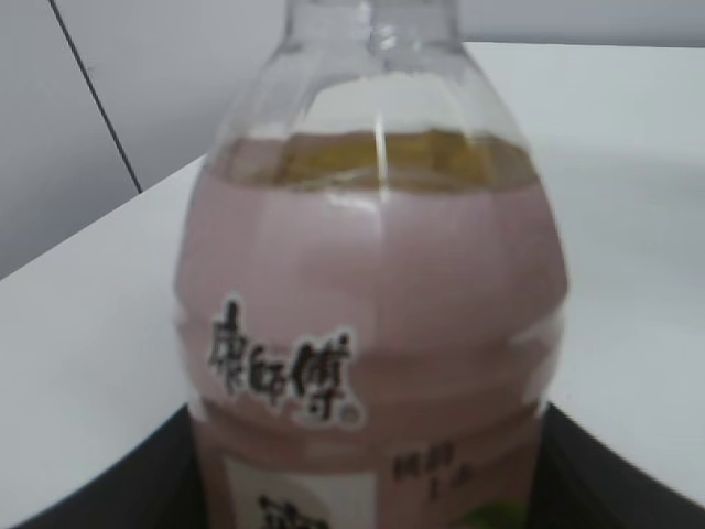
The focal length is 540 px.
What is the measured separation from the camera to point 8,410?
0.996ft

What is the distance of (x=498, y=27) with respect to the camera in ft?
2.169

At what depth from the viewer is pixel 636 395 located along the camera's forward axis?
0.783ft

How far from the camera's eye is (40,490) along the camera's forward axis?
10.11 inches

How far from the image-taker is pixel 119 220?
1.508 ft

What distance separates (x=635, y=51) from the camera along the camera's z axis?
1.768 feet

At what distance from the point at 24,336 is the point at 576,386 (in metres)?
0.333

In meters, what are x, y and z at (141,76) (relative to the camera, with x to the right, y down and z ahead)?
(-0.212, -0.170, 0.549)

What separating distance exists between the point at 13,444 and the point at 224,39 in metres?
0.466

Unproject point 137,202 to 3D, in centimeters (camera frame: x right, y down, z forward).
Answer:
(-19.0, -3.9, 48.2)

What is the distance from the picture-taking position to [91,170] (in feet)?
1.757

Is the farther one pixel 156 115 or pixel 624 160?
pixel 156 115

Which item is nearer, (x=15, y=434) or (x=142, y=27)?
(x=15, y=434)

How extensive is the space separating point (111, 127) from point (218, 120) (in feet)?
0.409

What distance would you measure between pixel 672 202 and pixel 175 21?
19.04 inches

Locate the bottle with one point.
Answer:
(375, 309)

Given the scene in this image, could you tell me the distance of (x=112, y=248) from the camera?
0.425m

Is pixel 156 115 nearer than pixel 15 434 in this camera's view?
No
